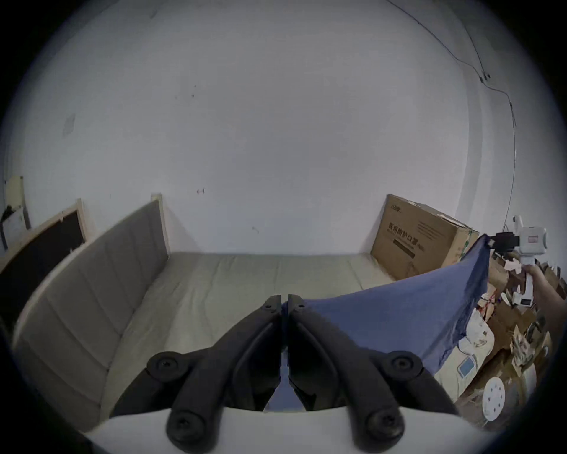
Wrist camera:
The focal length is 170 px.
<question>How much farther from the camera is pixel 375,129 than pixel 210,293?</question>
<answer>170 mm.</answer>
